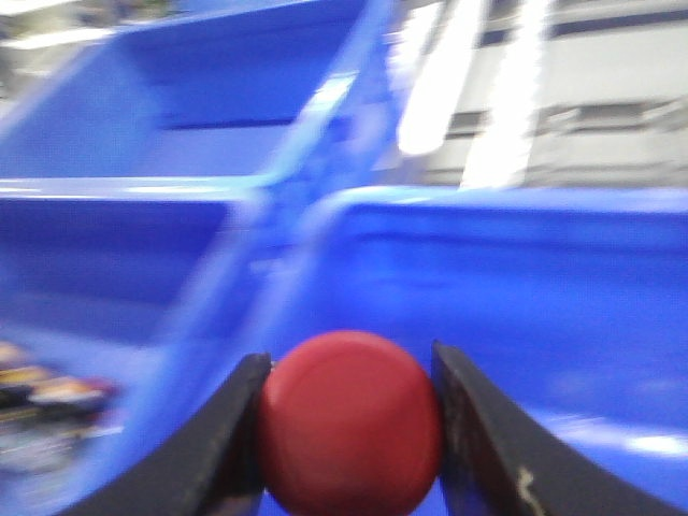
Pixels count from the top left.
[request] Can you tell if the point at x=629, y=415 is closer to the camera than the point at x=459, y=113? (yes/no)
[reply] Yes.
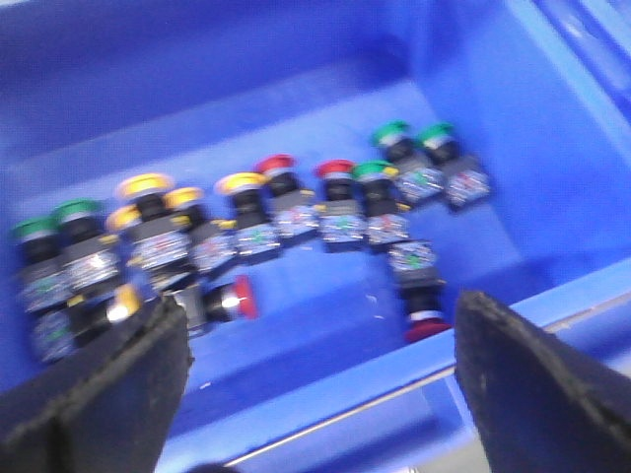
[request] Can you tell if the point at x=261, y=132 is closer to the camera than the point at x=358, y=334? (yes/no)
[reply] No.
